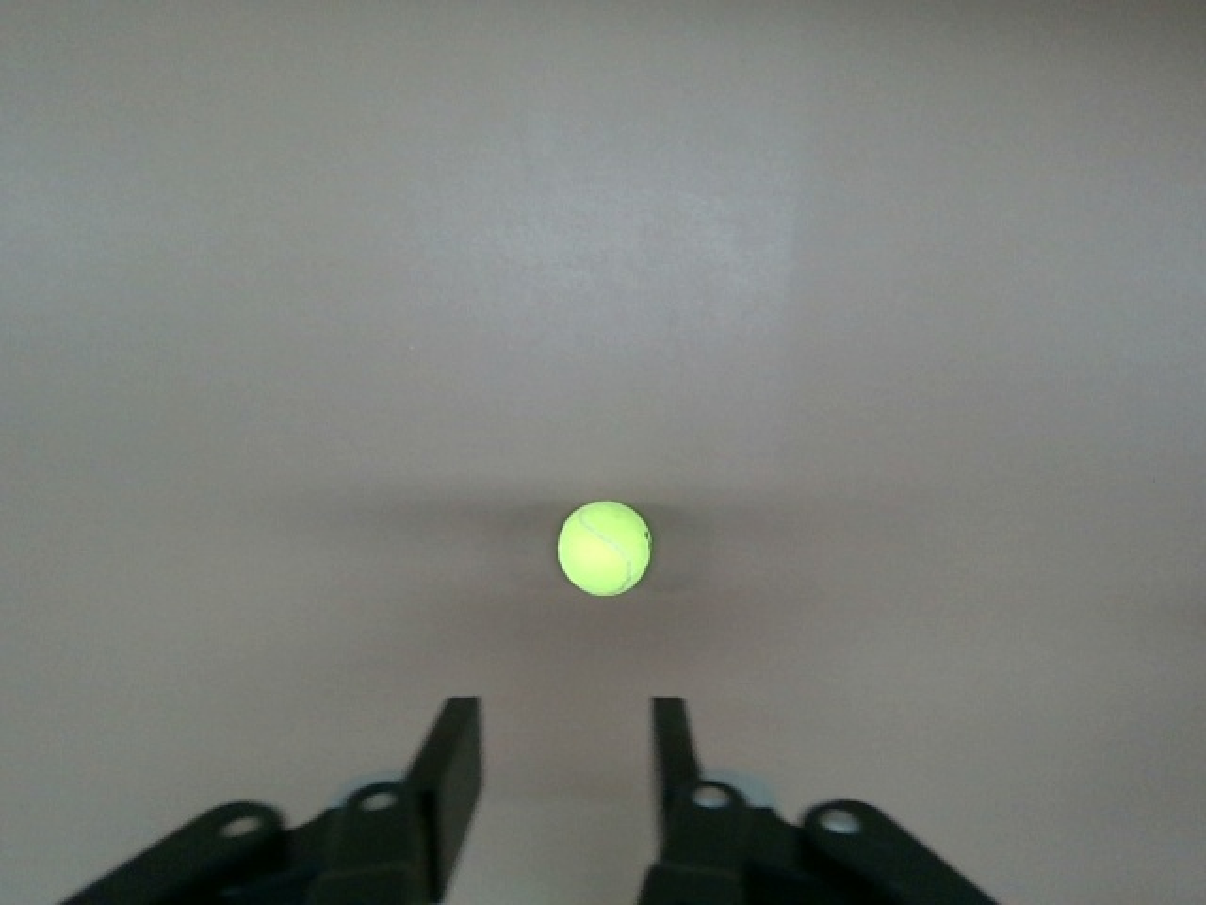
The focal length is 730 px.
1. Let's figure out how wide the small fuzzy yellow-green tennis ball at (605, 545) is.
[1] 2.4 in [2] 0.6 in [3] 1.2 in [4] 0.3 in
1
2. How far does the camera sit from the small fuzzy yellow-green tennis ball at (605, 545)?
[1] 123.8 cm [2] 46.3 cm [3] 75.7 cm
2
